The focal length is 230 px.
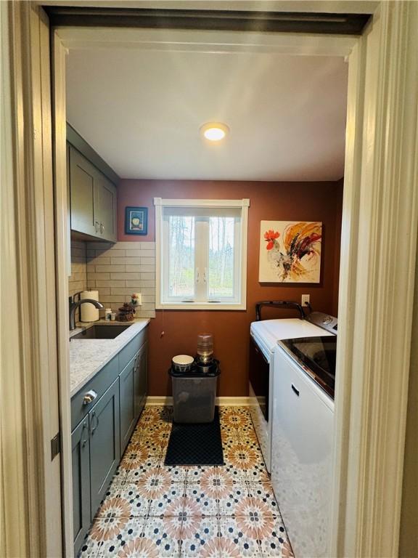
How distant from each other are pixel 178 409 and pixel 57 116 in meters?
2.18

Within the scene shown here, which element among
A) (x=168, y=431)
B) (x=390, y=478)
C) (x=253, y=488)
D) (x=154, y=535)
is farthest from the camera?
(x=168, y=431)

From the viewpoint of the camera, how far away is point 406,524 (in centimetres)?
49

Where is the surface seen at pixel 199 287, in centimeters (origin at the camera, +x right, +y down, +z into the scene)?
(-10, 9, 241)

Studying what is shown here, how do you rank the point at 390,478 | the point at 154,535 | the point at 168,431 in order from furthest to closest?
the point at 168,431
the point at 154,535
the point at 390,478

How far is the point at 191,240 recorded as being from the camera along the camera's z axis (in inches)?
94.0

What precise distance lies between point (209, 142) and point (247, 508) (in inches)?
91.5

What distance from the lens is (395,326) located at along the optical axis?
0.47 m

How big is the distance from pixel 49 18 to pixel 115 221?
5.81 feet

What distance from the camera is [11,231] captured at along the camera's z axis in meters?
0.47

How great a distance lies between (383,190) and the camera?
0.47 meters

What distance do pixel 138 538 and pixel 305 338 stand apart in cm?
141

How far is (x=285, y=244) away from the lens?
7.52ft

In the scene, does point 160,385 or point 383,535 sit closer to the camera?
point 383,535

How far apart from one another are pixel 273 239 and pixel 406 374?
1.93m

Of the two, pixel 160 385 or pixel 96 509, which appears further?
pixel 160 385

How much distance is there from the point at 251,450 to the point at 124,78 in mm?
2502

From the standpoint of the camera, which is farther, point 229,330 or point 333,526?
point 229,330

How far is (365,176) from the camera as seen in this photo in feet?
1.65

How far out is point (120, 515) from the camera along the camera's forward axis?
132 cm

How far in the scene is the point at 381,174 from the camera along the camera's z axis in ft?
1.55

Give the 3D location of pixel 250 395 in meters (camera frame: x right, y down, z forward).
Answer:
(0.41, 1.15, 2.26)

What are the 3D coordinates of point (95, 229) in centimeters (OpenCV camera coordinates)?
(-90, -39, 181)
